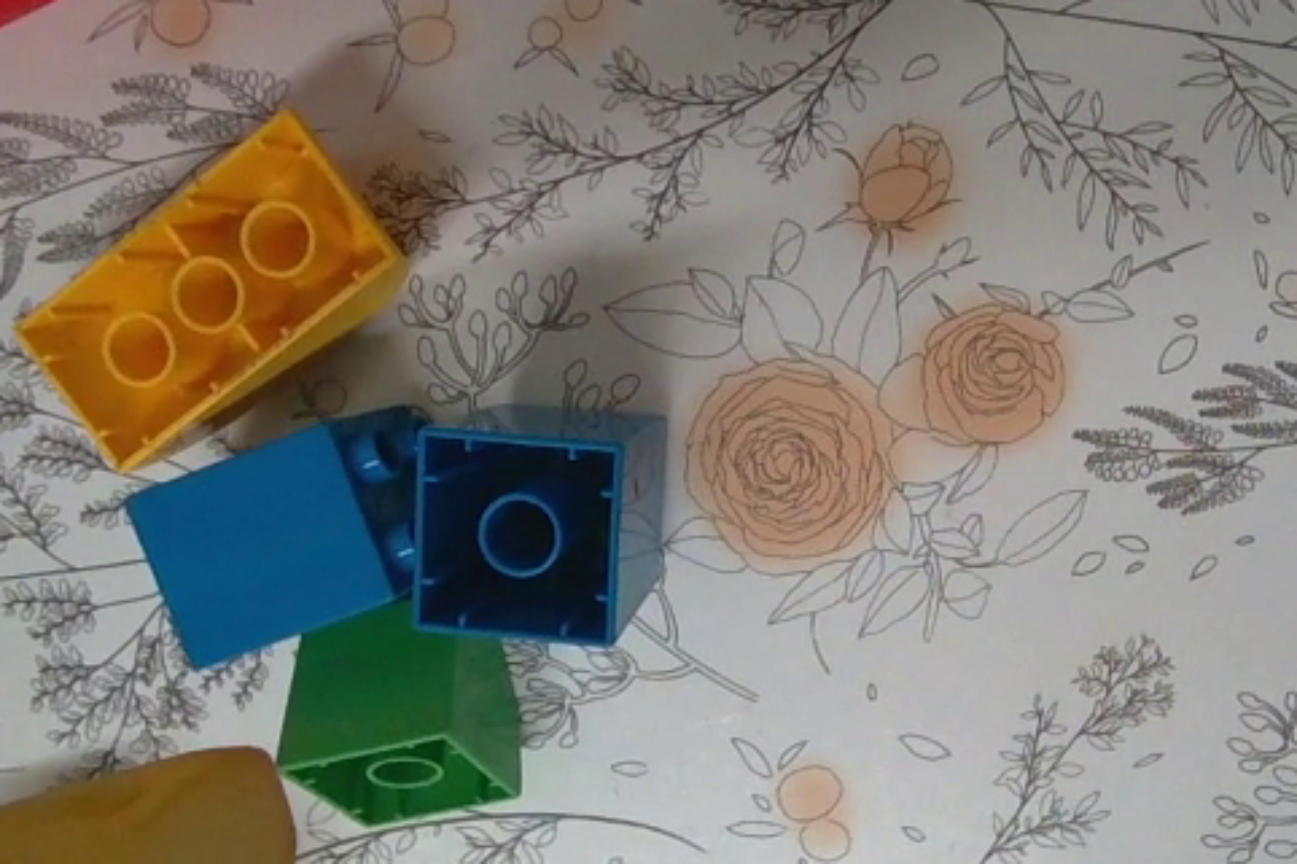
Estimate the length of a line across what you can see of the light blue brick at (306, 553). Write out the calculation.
Real span ≈ 3.1 cm
Endpoints: (266, 444), (331, 621)
Span in pixels = √((331 − 266)² + (621 − 444)²) = 189 px
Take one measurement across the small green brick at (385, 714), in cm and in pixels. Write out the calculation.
Real span ≈ 4.0 cm
Endpoints: (280, 737), (509, 688)
Span in pixels = √((509 − 280)² + (737 − 688)²) = 234 px
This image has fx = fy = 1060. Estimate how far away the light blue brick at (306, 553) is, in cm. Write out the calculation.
Distance from the camera = focal length × real span ÷ span in pixels = 1060 × 3.1 ÷ 189 = 17.4 cm
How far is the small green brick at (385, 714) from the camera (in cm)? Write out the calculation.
Distance from the camera = focal length × real span ÷ span in pixels = 1060 × 4.0 ÷ 234 = 18.1 cm
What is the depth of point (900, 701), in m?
0.202
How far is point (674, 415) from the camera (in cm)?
19.9
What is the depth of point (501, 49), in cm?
19.5
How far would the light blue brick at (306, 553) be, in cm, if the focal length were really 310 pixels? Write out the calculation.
Distance from the camera = focal length × real span ÷ span in pixels = 310 × 3.1 ÷ 189 = 5.1 cm
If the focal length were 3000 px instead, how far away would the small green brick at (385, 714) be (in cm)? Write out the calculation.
Distance from the camera = focal length × real span ÷ span in pixels = 3000 × 4.0 ÷ 234 = 51.3 cm
